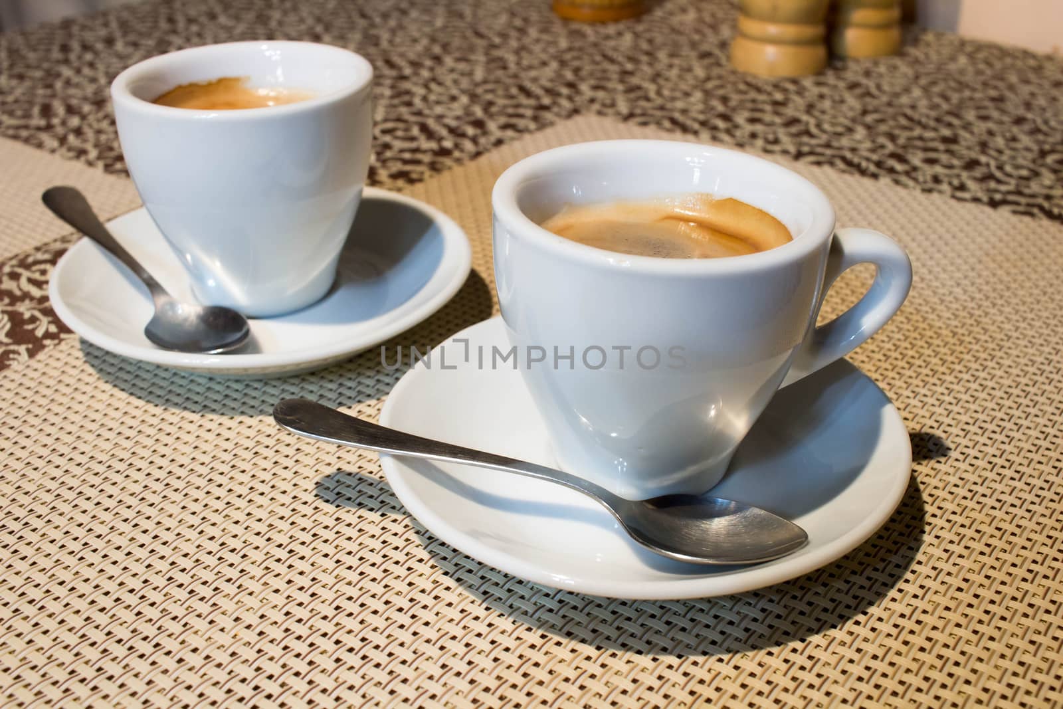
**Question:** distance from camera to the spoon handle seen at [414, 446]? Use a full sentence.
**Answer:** The spoon handle seen at [414, 446] has a depth from the camera of 13 in.

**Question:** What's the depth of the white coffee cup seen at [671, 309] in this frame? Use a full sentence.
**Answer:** From the viewpoint of this photo, the white coffee cup seen at [671, 309] is 11 in away.

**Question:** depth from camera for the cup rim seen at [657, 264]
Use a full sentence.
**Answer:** The cup rim seen at [657, 264] is at a depth of 11 in.

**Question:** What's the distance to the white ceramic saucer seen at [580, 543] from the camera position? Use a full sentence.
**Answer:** By my estimate, the white ceramic saucer seen at [580, 543] is 12 in from the camera.

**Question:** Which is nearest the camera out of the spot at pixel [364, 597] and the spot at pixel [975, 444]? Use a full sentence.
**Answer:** Of the spot at pixel [364, 597] and the spot at pixel [975, 444], the lower depth value goes to the spot at pixel [364, 597].

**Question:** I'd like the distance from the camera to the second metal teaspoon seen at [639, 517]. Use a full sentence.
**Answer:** The distance between the camera and the second metal teaspoon seen at [639, 517] comes out to 12 in.

